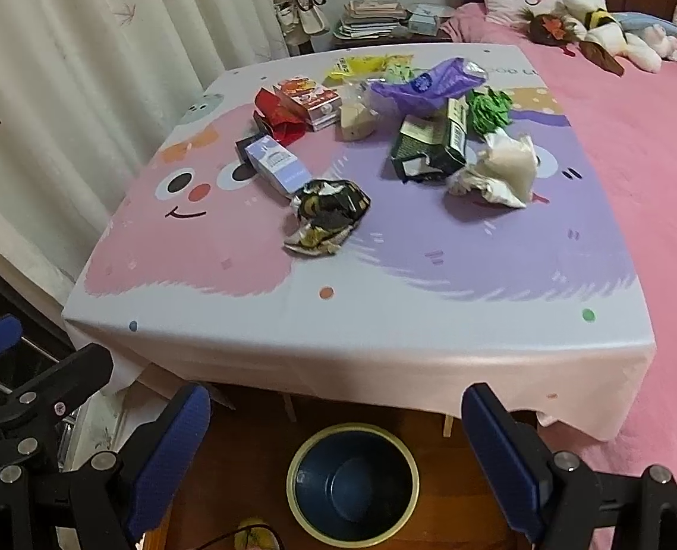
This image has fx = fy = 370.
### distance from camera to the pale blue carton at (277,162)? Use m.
Estimated at 0.392 m.

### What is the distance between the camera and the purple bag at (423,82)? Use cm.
About 36.4 cm.

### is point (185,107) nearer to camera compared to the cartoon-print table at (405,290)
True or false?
false

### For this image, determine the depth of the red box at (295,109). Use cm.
47.1 cm, roughly.

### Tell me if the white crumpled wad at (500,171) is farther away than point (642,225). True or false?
false

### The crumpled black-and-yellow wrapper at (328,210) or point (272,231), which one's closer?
It looks like the crumpled black-and-yellow wrapper at (328,210) is nearer.

